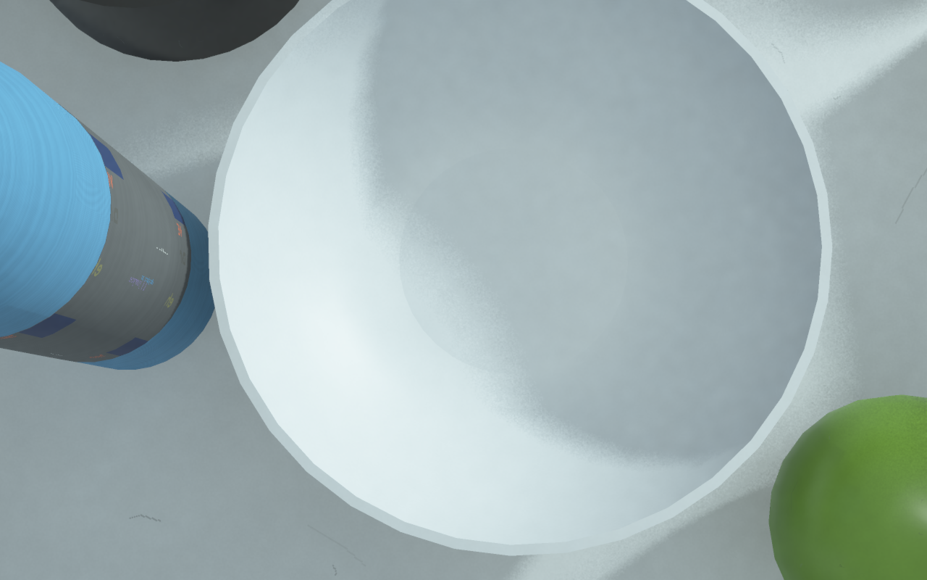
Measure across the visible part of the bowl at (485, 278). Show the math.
Actual span: about 17.9 cm
Edges: (209, 278), (829, 278)
Apparent span = 829 - 209 = 620 px
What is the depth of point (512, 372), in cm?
36.2
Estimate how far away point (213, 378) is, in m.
0.366
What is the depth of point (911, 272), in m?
0.370
